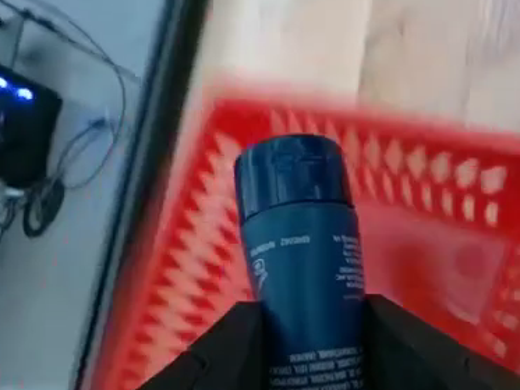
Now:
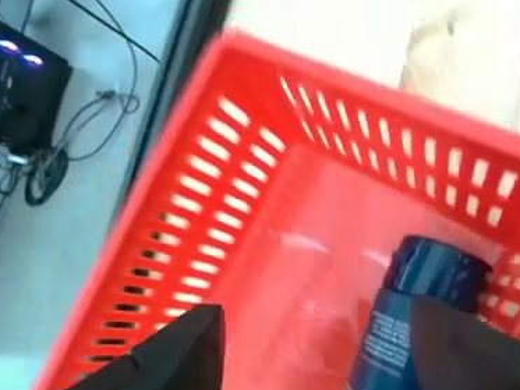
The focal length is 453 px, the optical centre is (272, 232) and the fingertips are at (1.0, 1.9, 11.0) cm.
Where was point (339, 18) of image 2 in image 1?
[302, 28]
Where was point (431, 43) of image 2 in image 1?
[386, 44]
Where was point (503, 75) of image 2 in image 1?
[450, 69]
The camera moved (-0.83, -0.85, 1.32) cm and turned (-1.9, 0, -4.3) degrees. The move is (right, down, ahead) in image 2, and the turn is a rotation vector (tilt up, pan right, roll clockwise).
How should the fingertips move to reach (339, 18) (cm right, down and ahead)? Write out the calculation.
Match in image 1: (302, 28)
Lens distortion: small
With the camera's turn undone = (302, 28) rotated by (1.9, 0, 4.3) degrees = (318, 13)
Parallax in x = 318 - 339 = -21 px
Pixels from centre = 318 - 272 = 46 px
Depth = (focal length * move right - pixels from centre * move ahead) / parallax = (453 * (-0.83) - 46 * 1.32) / (-21) = (-375.99 - 60.72) / (-21) = -436.71 / (-21) = 20.8 cm
Right of the camera = (x - centre x) * depth / focal length = (339 - 272) * 20.8 / 453 = 3.1 cm
Down from the camera = (y - centre y) * depth / focal length = (18 - 232) * 20.8 / 453 = -9.8 cm
Offset = (right, down, depth) - fingertips = (3.1, -9.8, 20.8) - (1.0, 1.9, 11.0) = (2.1, -11.7, 9.8) cm
Would closing now pinch that exact spot? no
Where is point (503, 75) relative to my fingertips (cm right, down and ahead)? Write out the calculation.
Match in image 1: (450, 69)
Lens distortion: small
With the camera's turn undone = (450, 69) rotated by (1.9, 0, 4.3) degrees = (465, 66)
Parallax in x = 465 - 503 = -38 px
Pixels from centre = 465 - 272 = 193 px
Depth = (focal length * move right - pixels from centre * move ahead) / parallax = (453 * (-0.83) - 193 * 1.32) / (-38) = (-375.99 - 254.76) / (-38) = -630.75 / (-38) = 16.6 cm
Right of the camera = (x - centre x) * depth / focal length = (503 - 272) * 16.6 / 453 = 8.5 cm
Down from the camera = (y - centre y) * depth / focal length = (75 - 232) * 16.6 / 453 = -5.8 cm
Offset = (right, down, depth) - fingertips = (8.5, -5.8, 16.6) - (1.0, 1.9, 11.0) = (7.5, -7.7, 5.6) cm
Would closing now pinch that exact spot? no
